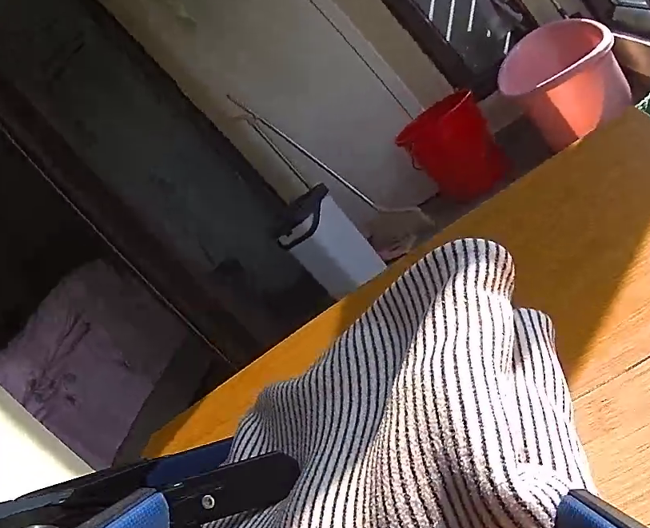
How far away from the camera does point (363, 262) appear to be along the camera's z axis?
6.903ft

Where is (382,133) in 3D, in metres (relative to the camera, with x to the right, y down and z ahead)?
(0.224, -0.526, 2.343)

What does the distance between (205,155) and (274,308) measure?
0.72m

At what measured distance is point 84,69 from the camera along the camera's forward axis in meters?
2.13

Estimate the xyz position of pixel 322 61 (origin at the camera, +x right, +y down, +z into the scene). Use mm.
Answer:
(-18, -810, 2270)

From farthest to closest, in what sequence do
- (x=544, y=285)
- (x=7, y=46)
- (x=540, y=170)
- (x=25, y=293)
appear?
(x=25, y=293), (x=7, y=46), (x=540, y=170), (x=544, y=285)

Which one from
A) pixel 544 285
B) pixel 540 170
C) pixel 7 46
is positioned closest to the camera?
pixel 544 285

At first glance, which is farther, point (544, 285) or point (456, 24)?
point (456, 24)

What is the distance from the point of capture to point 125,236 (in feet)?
5.51

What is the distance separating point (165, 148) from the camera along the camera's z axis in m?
2.31

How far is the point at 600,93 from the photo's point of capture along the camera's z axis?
1613 millimetres

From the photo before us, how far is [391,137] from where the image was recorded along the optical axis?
2348 mm

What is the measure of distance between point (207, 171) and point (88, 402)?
40.89 inches

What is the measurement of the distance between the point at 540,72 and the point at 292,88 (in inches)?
37.46

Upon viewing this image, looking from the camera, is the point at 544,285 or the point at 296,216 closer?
the point at 544,285

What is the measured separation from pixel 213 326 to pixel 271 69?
1.10m

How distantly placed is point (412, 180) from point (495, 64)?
23.27 inches

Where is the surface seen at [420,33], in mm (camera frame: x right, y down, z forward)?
(364, -933, 2232)

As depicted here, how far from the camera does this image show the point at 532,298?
319 millimetres

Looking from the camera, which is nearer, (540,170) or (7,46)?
(540,170)

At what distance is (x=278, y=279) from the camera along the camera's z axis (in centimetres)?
242.1

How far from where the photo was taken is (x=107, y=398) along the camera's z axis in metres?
1.94

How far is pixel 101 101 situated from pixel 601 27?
70.83 inches
